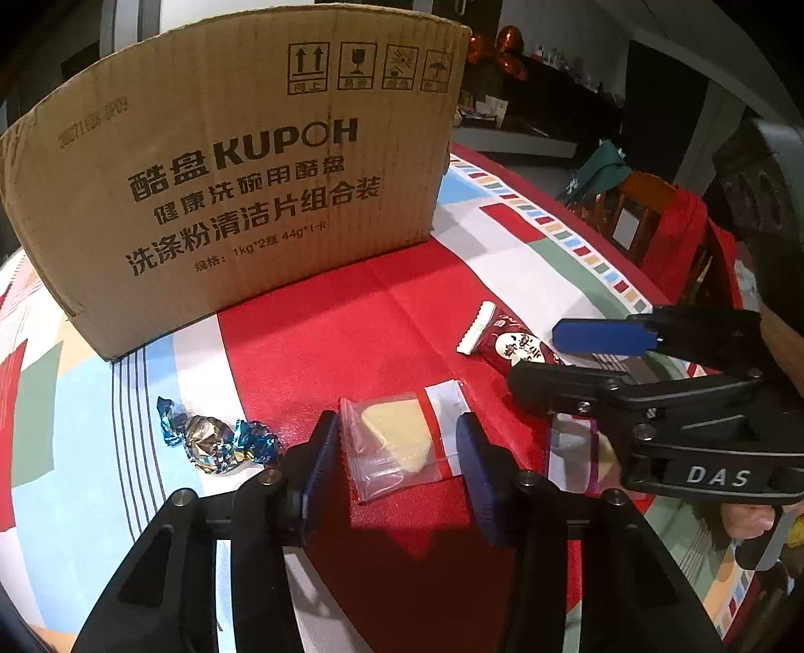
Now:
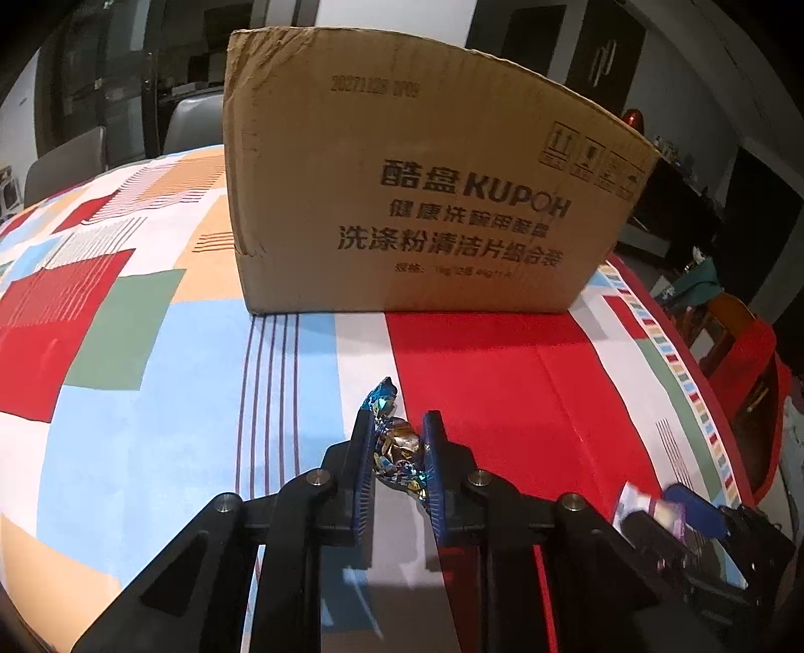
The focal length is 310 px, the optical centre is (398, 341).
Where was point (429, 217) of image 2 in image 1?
[196, 208]
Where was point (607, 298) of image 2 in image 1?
[486, 208]
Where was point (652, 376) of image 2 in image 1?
[557, 276]
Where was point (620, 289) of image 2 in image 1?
[503, 195]
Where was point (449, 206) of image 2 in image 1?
[210, 187]
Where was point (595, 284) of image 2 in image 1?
[468, 198]
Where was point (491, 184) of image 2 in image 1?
[243, 144]
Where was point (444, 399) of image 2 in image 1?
[281, 384]
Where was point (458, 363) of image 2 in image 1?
[293, 339]
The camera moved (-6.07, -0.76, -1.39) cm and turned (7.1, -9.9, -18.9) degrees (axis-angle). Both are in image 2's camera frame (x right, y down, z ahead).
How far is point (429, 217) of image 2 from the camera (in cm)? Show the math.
Same point in image 1: (196, 208)
Lens distortion: too large to triangulate
Depth by eye ≈ 13.6 cm
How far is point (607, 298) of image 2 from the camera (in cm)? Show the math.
Same point in image 1: (486, 208)
Lens distortion: too large to triangulate
Depth by eye ≈ 26.1 cm
